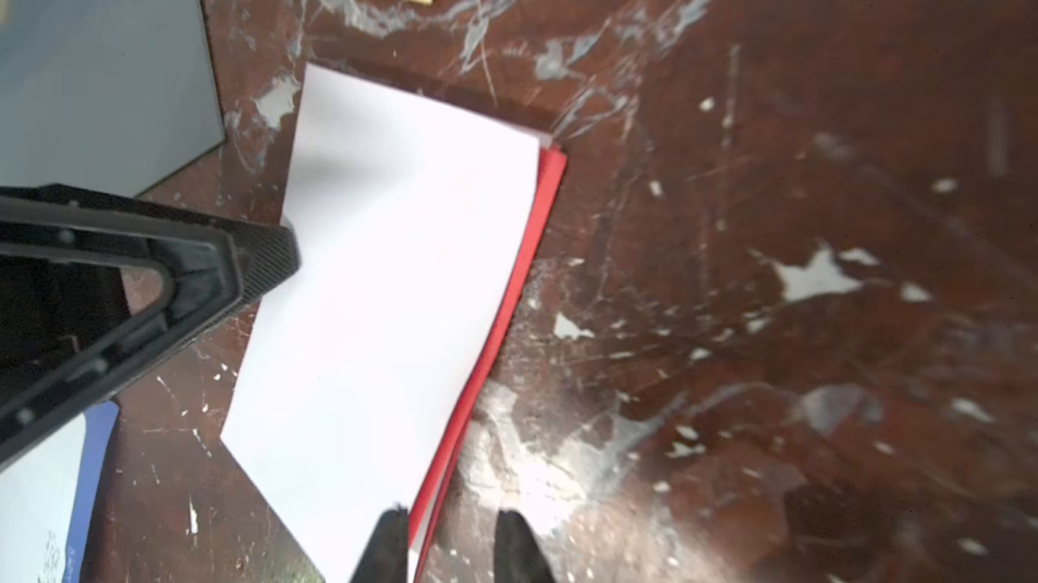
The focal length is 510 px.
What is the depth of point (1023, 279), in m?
0.08
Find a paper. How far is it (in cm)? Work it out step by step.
Position in the image: (409, 190)
Endpoints: (301, 545), (430, 100)
Span in the image = √((430 − 301)² + (545 − 100)²) = 463 px
Actual span ≈ 14.0 cm
Depth = focal length × actual span ÷ span in the image = 510 × 14.0 ÷ 463 = 15.4 cm
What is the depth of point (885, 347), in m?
0.09
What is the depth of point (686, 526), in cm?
11.1
